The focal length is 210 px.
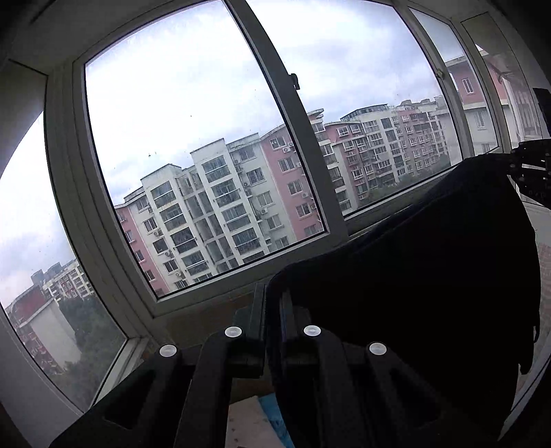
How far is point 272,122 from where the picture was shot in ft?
1.838

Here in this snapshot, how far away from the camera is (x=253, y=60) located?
500 millimetres

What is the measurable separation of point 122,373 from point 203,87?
891 millimetres

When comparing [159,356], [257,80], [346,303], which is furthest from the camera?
[257,80]

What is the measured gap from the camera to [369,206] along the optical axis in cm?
65.7

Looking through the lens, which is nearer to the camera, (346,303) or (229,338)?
(229,338)

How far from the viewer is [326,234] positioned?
0.628 m

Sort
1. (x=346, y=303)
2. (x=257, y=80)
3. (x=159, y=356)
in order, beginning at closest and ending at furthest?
(x=159, y=356) < (x=346, y=303) < (x=257, y=80)

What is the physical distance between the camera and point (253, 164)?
0.582m

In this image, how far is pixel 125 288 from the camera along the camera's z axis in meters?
0.541

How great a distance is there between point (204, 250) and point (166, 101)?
0.485 metres

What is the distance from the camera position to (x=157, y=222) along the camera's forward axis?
1.885ft

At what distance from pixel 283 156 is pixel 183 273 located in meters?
0.471

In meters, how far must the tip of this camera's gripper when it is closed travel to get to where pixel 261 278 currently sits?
0.495

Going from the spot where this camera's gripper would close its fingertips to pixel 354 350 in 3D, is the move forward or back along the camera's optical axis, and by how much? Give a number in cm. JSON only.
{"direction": "back", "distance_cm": 6.1}

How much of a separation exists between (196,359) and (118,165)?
688 mm

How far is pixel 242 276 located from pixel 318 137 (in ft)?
1.575

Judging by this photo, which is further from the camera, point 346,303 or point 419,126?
point 419,126

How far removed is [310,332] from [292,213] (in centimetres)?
56.3

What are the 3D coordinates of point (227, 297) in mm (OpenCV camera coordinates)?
(-129, 187, 587)

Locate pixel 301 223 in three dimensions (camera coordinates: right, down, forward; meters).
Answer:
(0.090, -0.029, 0.640)

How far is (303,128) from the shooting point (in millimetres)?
553

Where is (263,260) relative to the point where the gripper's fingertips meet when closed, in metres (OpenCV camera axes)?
(-0.026, 0.046, 0.486)

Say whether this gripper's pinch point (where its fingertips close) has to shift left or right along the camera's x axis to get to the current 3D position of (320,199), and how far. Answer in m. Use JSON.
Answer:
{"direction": "right", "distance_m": 0.143}

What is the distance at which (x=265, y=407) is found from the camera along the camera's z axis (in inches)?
19.07

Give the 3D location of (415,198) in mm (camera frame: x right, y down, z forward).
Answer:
(549, -133, 668)

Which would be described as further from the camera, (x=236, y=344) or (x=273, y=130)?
(x=273, y=130)
